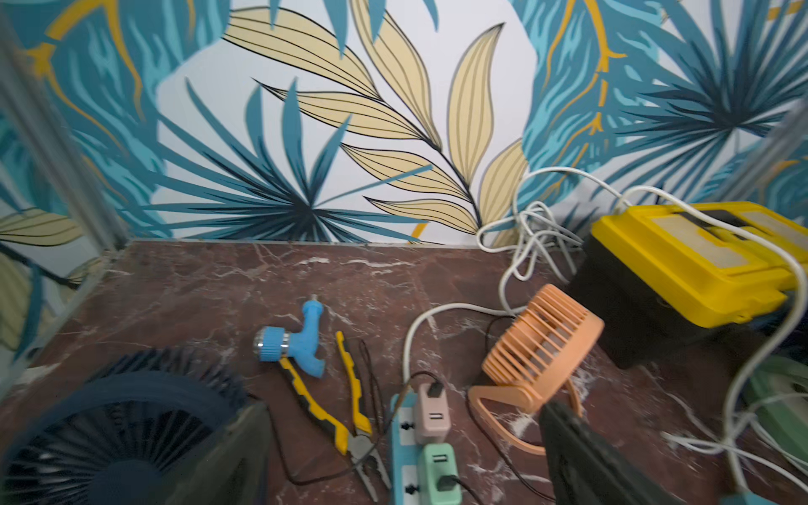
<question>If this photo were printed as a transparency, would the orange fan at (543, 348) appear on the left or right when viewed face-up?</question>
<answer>right</answer>
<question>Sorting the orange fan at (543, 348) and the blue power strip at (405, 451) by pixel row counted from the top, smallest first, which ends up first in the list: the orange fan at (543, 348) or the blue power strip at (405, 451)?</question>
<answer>the orange fan</answer>
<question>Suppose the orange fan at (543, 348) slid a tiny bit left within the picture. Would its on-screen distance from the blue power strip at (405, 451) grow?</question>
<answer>no</answer>
